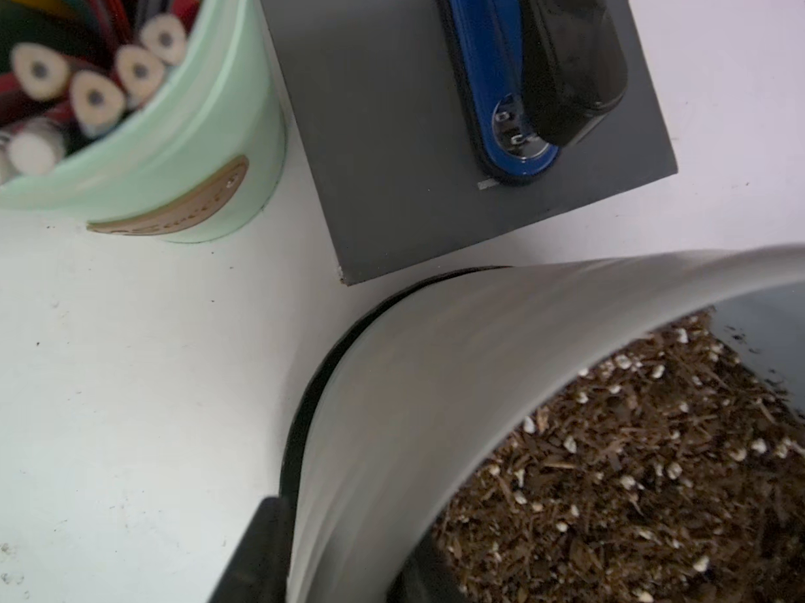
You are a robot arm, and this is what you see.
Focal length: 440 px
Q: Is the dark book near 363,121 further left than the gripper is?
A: No.
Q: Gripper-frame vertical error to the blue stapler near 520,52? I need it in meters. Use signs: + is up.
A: +0.082
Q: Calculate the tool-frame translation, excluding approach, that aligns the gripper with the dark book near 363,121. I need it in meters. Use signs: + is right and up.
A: (+0.011, +0.054)
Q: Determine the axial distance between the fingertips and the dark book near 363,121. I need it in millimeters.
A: 147
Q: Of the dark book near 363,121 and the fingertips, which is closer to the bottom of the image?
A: The fingertips.
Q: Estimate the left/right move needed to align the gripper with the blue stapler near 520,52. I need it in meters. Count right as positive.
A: +0.071
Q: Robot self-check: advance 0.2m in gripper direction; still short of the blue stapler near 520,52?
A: No.
